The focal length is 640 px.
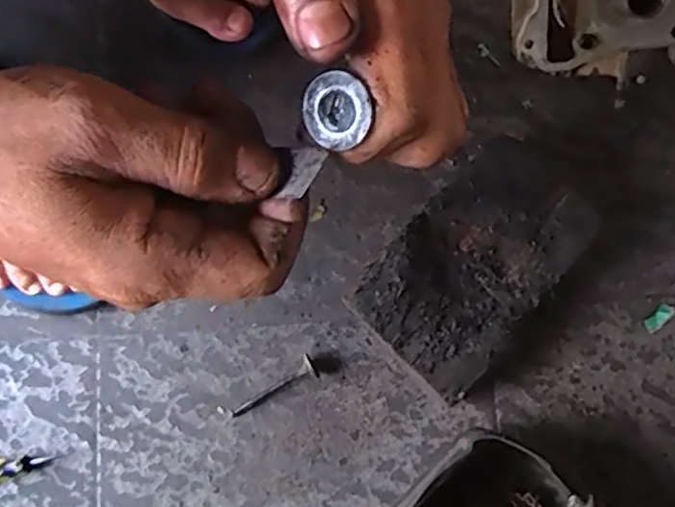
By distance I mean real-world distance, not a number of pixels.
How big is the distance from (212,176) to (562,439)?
37.6 centimetres

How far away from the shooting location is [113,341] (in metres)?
0.495

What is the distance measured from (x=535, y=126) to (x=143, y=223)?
1.305 ft

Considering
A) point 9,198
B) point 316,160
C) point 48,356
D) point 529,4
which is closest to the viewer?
point 9,198

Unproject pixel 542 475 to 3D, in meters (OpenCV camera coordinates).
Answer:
(0.146, 0.158, 0.454)

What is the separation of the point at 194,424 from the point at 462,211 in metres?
0.253

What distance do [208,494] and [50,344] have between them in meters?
0.166

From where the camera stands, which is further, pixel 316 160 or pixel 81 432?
pixel 81 432

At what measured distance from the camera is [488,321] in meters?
0.443

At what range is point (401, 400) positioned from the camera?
48.3 cm

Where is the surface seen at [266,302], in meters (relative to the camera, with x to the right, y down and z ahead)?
(-0.055, 0.038, 0.500)

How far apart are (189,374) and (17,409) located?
0.130 metres

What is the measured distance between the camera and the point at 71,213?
188 mm

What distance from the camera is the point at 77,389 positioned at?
0.490 m

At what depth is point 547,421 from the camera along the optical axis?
18.81 inches

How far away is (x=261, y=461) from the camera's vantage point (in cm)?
47.7

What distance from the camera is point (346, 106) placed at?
0.207 metres

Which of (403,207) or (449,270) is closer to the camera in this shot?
(449,270)

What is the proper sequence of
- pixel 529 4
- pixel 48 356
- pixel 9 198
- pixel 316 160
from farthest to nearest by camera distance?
pixel 48 356
pixel 529 4
pixel 316 160
pixel 9 198

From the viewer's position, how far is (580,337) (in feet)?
1.606

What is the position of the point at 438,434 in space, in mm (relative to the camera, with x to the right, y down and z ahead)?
(76, 135, 478)

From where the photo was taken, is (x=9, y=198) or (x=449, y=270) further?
(x=449, y=270)

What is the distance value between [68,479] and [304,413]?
179 millimetres
